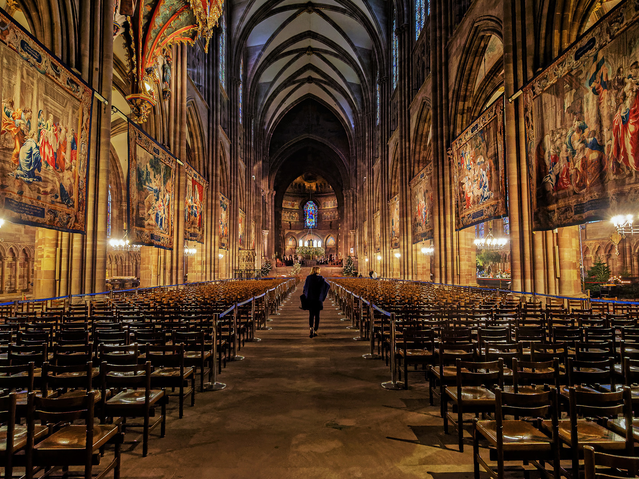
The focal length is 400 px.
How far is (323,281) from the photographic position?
10.4 m

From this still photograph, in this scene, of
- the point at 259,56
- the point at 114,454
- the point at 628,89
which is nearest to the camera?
the point at 114,454

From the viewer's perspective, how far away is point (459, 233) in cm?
2191

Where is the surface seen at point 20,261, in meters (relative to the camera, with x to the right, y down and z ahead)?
(-16.71, 1.21, 22.38)

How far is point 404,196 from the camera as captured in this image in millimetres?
30164

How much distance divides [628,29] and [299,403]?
11133 millimetres

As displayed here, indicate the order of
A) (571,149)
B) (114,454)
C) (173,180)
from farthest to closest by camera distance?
(173,180), (571,149), (114,454)

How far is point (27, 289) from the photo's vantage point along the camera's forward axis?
22.6 m

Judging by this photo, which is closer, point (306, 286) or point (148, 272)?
point (306, 286)

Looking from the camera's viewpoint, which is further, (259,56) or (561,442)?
(259,56)

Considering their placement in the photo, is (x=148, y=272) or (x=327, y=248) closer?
(x=148, y=272)

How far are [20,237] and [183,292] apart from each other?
41.8 feet

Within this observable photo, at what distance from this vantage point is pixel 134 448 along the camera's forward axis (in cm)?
386

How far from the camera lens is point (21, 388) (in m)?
3.76

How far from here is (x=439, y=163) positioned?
22.5m

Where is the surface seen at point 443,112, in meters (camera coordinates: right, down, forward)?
(6.79, -6.97, 22.12)

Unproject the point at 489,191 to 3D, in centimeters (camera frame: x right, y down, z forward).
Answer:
(683, -192, 1628)

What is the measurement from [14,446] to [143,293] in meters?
14.1

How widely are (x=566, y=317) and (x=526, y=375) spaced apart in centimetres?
522

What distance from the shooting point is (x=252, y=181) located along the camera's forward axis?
47778 millimetres

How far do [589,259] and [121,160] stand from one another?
32.4 metres

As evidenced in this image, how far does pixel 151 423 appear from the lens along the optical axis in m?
4.47

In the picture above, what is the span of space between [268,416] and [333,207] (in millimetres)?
71252
